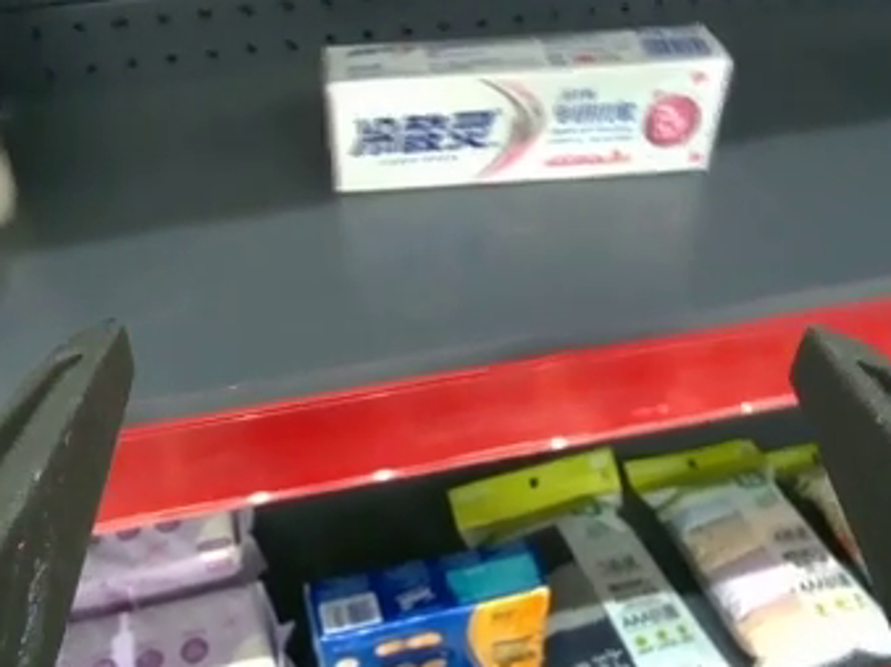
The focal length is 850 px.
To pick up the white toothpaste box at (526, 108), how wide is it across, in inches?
about 2.7in
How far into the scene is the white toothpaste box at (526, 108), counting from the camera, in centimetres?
about 41.4cm
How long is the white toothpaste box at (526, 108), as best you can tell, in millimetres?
about 197mm
